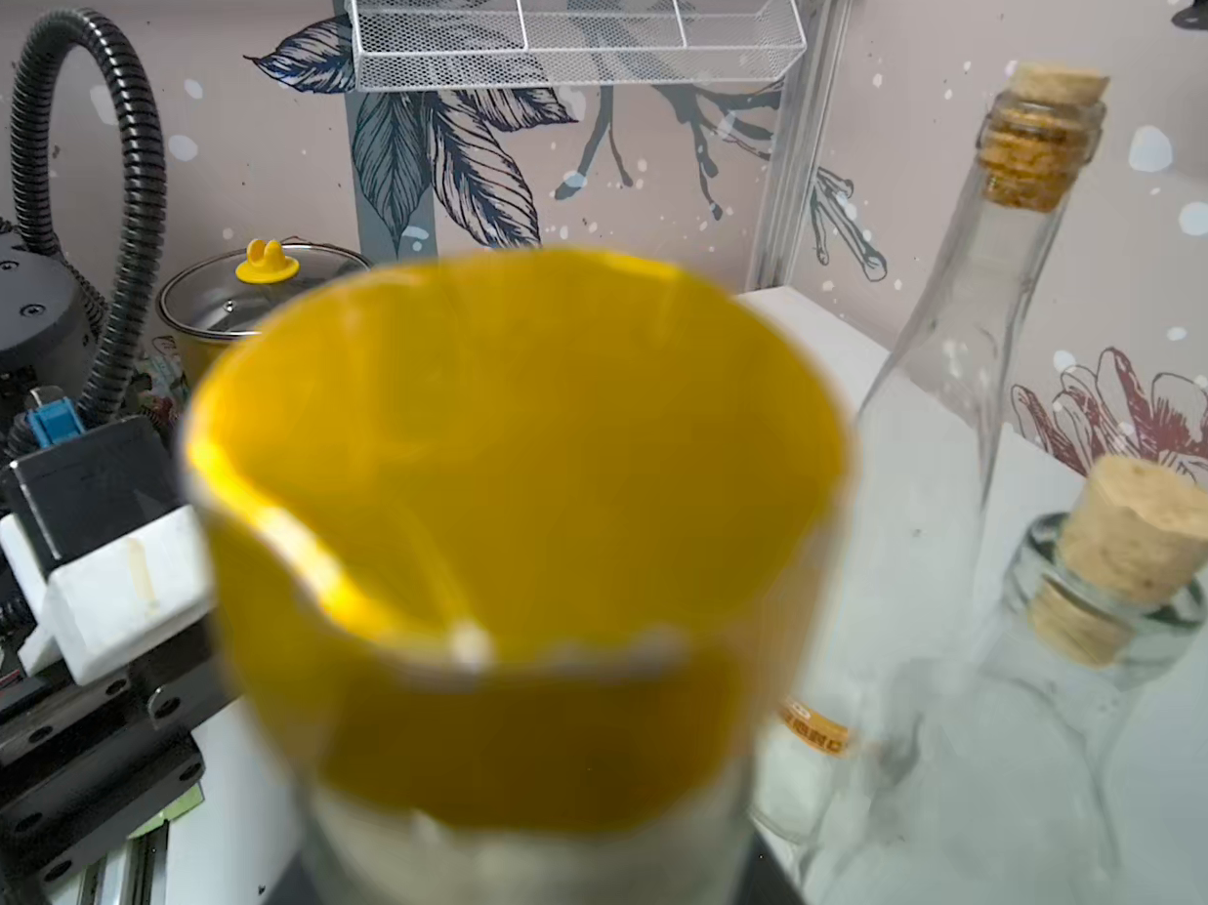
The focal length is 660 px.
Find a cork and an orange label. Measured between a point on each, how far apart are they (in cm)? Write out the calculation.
Cork: at (1144, 529), depth ~ 12.0 cm
Orange label: at (824, 732), depth ~ 27.9 cm
Offset in the image plane ~ 11.8 cm
Depth offset = 27.9 - 12.0 = 15.9 cm
Distance = sqrt(offset in the image plane**2 + depth offset**2) = sqrt(11.8**2 + 15.9**2) = 19.8 cm
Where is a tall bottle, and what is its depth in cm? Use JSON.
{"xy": [896, 606], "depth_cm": 24.9}
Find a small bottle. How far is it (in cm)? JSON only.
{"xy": [980, 867], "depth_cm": 15.1}
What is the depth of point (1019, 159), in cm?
19.0
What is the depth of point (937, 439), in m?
0.228
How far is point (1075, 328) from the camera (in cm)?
58.5
